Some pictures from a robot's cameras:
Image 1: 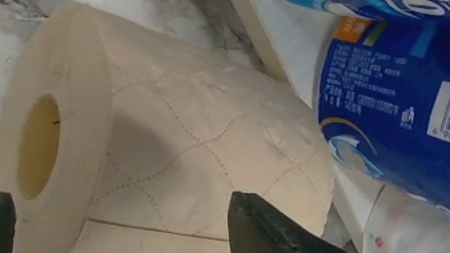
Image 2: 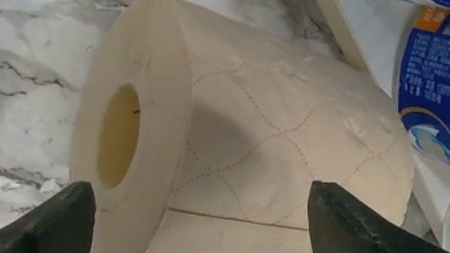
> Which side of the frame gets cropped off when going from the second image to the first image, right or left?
left
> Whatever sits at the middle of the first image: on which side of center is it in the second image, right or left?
right
